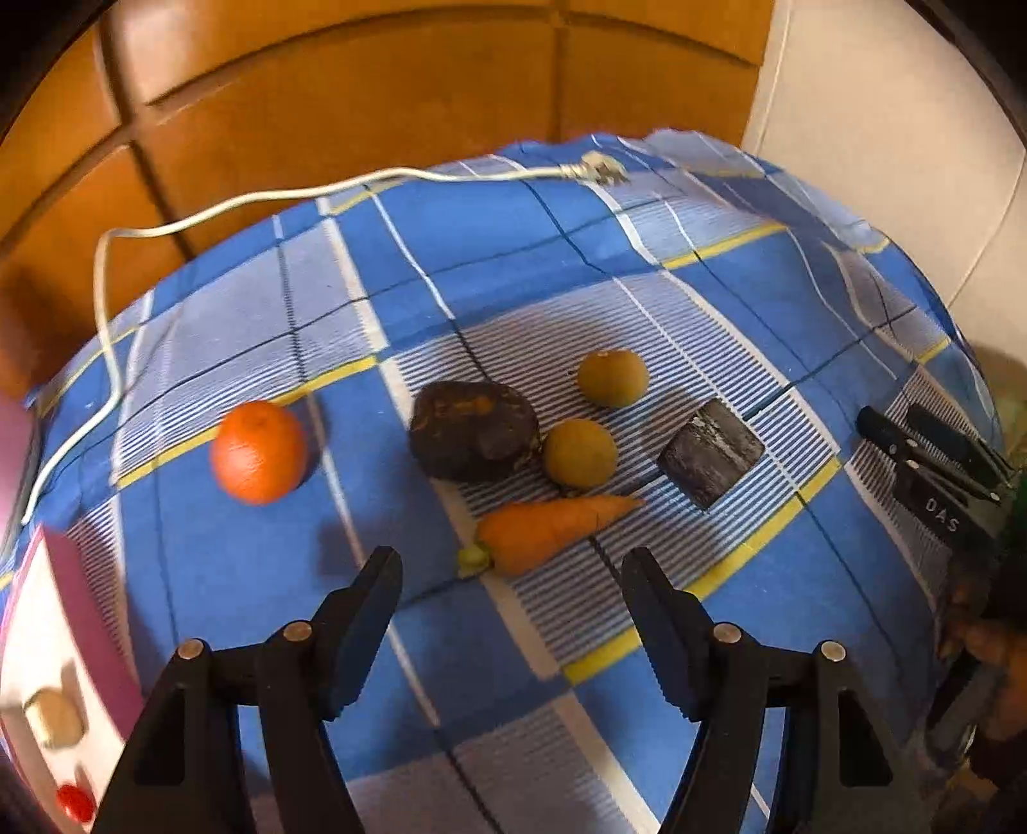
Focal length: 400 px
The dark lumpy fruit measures 1.7 in across.
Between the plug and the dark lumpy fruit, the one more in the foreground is the dark lumpy fruit.
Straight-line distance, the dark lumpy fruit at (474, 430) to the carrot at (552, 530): 1.6 in.
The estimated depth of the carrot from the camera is 4.7 in.
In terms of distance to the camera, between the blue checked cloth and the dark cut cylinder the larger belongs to the blue checked cloth.
